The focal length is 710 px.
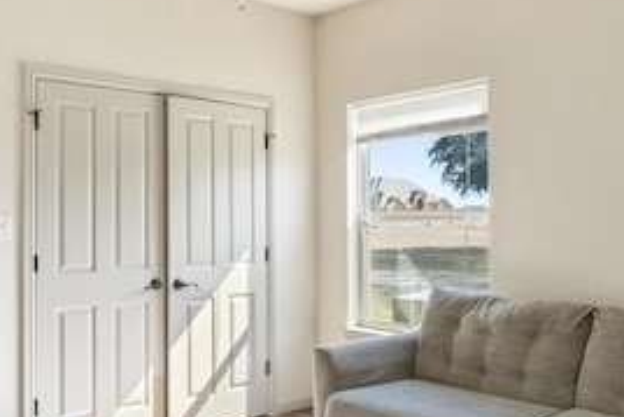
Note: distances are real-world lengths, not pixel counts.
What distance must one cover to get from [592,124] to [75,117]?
261 cm

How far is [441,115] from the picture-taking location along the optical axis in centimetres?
423

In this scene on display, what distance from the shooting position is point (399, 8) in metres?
4.37

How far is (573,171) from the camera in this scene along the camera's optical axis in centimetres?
351

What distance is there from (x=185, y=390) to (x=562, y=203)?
2340 millimetres

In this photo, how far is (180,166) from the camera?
13.5 ft

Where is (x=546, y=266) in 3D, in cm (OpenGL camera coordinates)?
(118, -30, -361)

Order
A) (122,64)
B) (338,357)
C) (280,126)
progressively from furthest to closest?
(280,126) → (122,64) → (338,357)

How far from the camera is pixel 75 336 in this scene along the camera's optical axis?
12.1 ft

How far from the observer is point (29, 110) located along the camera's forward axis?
3.56 metres

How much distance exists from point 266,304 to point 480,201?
150 cm

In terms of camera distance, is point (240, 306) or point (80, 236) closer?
point (80, 236)

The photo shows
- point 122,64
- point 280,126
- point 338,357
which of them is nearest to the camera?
point 338,357

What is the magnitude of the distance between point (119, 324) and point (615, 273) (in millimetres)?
2559

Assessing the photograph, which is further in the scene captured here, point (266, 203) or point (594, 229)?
point (266, 203)

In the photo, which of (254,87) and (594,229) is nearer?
(594,229)

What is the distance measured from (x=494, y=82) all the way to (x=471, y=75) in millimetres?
160

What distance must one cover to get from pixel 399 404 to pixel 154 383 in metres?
1.60

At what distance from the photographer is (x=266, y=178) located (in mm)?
4583

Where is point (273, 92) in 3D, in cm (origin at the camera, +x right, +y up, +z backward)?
(-26, 75, -465)

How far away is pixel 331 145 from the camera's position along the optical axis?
4.78 m

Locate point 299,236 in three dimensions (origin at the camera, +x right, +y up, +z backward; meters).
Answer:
(-0.09, -0.19, -4.76)

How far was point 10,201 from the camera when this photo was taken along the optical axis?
350 cm
